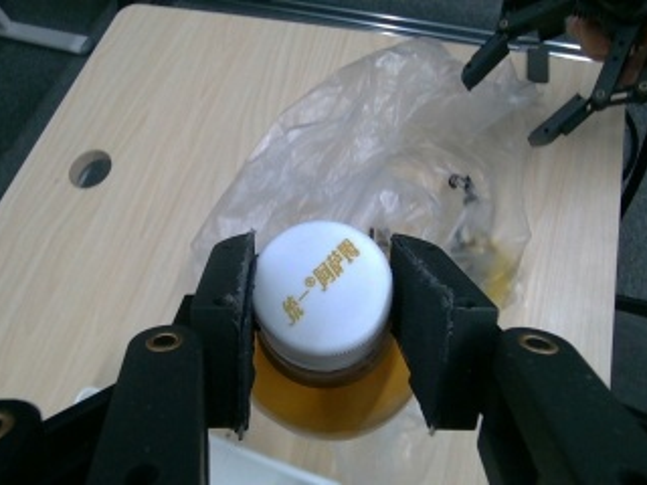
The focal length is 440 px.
Is the white cap located at 322,294 closer to the camera than the plastic bag located at 391,156? Answer closer if so, farther if not. Answer in JSON.

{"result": "closer"}

The direction from the plastic bag located at 391,156 to the bottle in the image: down or up? Answer in JSON.

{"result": "down"}

The gripper's maximum opening is 0.4 inches. Is the bottle narrow enough to go between the fingers? Answer in JSON.

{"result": false}

Imagine the robot picked up the plastic bag located at 391,156 and placed it at the bottle. Would it have moved the object closer to the camera or farther from the camera? Answer in JSON.

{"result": "closer"}

If the white cap located at 322,294 were slid to the bottle, which way would it move in the image, down or up? Answer in JSON.

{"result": "down"}

